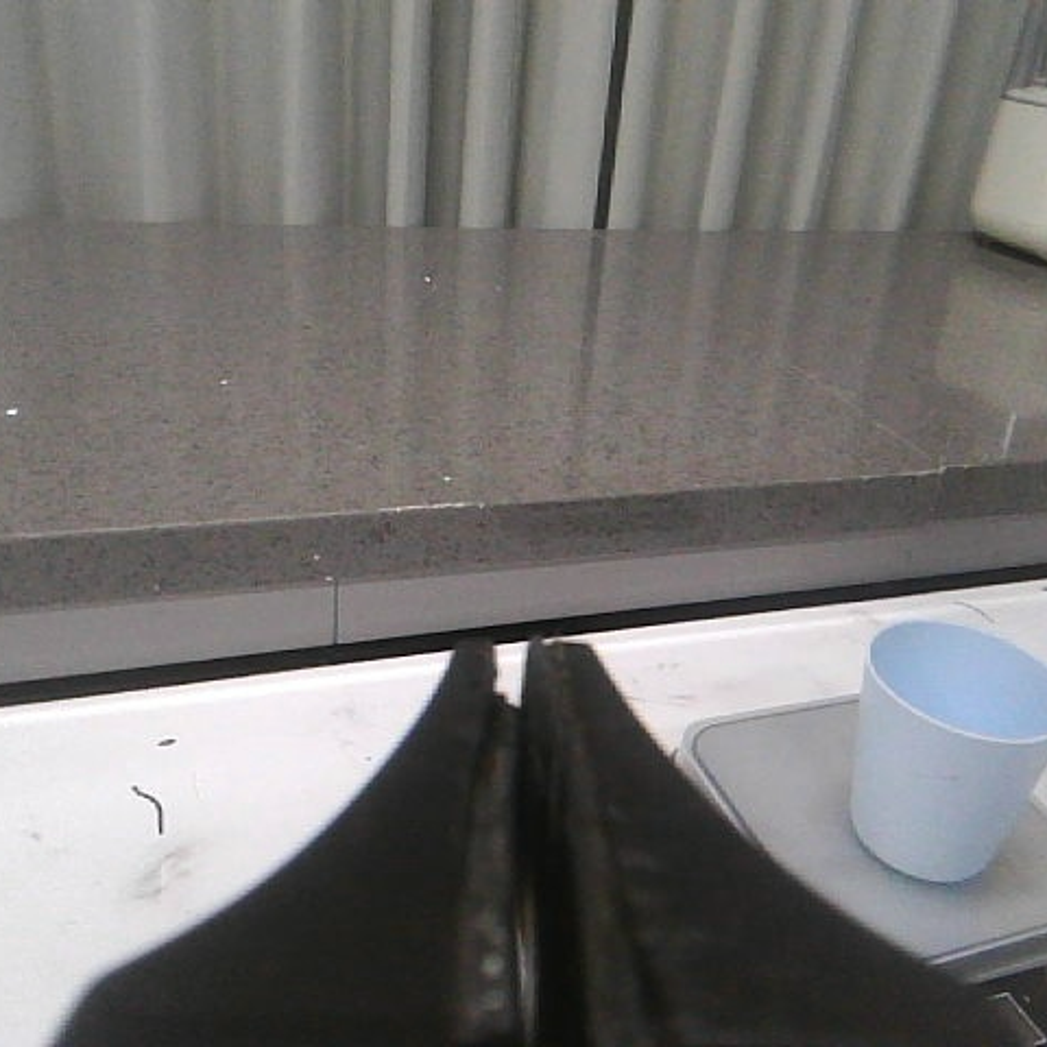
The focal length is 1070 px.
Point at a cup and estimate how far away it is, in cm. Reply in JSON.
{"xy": [947, 808], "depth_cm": 40.6}
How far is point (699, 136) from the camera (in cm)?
122.2
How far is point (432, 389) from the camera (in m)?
0.718
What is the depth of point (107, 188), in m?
1.076
